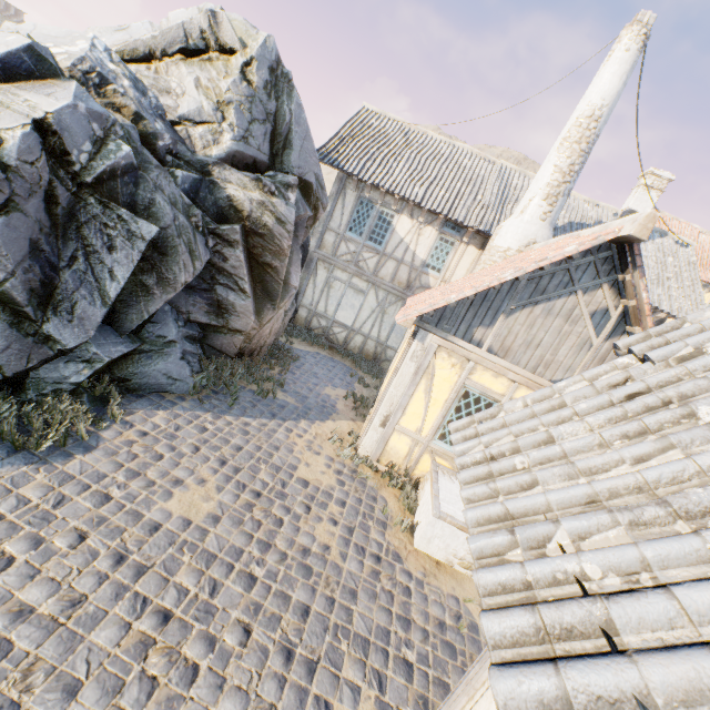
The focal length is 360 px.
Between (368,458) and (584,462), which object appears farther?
(368,458)

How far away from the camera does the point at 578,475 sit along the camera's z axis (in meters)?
1.70

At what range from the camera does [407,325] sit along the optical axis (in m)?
6.31

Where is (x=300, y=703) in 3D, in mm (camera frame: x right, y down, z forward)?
(-504, 3200, 3256)

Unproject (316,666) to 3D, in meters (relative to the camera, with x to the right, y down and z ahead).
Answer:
(-0.39, 3.15, 3.59)

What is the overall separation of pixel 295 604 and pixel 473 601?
8.49 ft

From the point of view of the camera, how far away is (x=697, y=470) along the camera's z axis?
1.44m

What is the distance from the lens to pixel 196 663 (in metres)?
3.20

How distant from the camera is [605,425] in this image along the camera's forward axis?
6.36 ft

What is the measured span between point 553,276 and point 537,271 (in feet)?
0.88

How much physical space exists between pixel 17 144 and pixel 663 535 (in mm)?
7251

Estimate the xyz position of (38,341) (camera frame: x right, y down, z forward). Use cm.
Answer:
(-452, -20, 506)

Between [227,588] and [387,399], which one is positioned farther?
[387,399]

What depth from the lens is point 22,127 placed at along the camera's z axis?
4648mm

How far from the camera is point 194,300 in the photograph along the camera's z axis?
7.59 metres

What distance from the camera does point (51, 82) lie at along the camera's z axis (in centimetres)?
539

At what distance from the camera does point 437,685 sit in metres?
3.92

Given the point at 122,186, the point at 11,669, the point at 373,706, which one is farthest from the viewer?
the point at 122,186

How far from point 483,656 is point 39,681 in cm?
348

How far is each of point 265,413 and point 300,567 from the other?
11.5 feet

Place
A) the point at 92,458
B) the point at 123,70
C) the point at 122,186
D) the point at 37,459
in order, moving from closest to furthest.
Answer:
the point at 37,459 → the point at 92,458 → the point at 122,186 → the point at 123,70

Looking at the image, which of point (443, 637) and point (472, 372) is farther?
point (472, 372)

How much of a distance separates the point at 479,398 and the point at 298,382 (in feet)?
15.9
